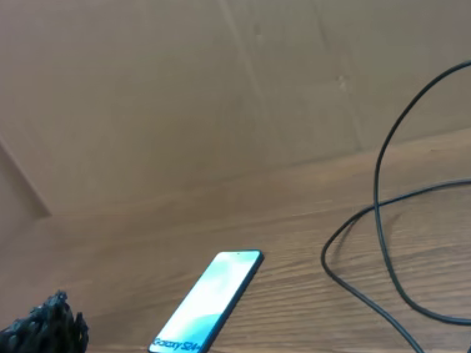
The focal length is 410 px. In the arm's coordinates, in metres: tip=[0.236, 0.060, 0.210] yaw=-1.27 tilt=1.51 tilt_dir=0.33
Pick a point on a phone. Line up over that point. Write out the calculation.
Phone: at (185, 337)
Going straight down, the gripper lands: below the image
Error right in the image ≈ -0.205 m
Error up in the image ≈ 0.230 m
Image right, in the arm's axes = (cos(yaw), sin(yaw)) = (cos(-1.27), sin(-1.27)) = (0.296, -0.955)
Image up, in the arm's axes = (-sin(yaw), cos(yaw)) = (0.955, 0.296)
Move = error right × image right + error up × image up = -0.205 × (0.296, -0.955) + 0.230 × (0.955, 0.296) = (0.159, 0.264) m
New position = tip + move = (0.236, 0.060) + (0.159, 0.264) = (0.395, 0.324) m
Distance to move = √(0.159² + 0.264²) = 0.308 m
Lined up before the move (within 0.02 m)? 0.308 ≥ 0.02, so no
